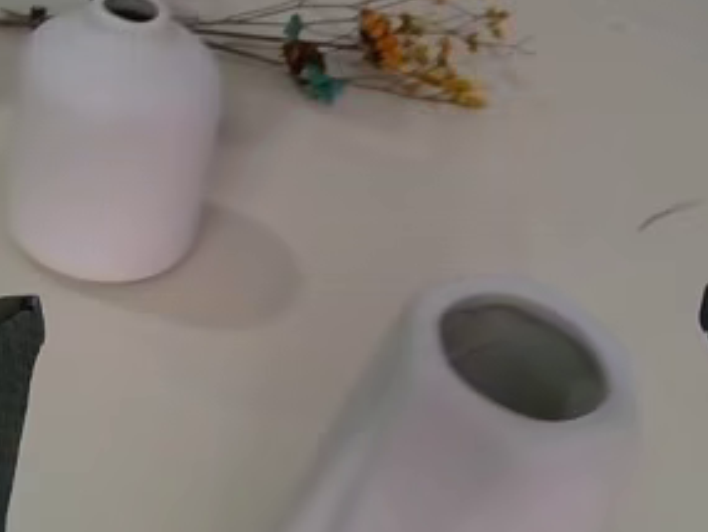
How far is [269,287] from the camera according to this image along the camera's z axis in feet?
1.291

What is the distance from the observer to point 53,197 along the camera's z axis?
347 millimetres

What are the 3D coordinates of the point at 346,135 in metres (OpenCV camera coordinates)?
(-0.004, -0.065, 0.488)

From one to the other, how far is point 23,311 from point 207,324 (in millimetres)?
274

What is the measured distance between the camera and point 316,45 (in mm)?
505

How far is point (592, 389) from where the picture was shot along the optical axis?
194 millimetres

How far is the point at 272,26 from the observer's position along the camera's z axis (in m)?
0.545

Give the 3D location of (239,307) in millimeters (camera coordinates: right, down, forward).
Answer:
(-45, 16, 381)

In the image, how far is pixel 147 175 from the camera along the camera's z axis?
33.5 cm

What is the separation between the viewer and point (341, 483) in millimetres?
205

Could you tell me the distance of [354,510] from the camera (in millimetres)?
201

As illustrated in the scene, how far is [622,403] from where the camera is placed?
18.7 centimetres

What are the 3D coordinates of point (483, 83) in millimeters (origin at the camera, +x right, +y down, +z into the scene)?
(73, -105, 562)
